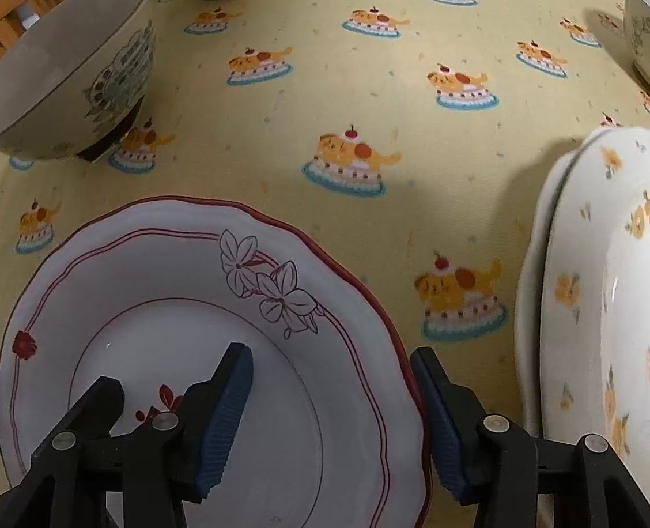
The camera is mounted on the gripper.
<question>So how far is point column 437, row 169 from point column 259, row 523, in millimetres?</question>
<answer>165 millimetres or so.</answer>
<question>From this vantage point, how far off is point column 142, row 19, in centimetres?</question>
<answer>11.3 centimetres, roughly.</answer>
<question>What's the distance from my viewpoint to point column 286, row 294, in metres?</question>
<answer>Somewhere near 0.112 metres.</answer>
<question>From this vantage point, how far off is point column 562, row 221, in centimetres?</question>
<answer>Looks like 9.7 centimetres.</answer>
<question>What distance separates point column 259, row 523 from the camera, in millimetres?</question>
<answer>Depth: 105 millimetres.</answer>
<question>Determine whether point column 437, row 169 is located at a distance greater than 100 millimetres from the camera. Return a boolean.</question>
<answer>True</answer>
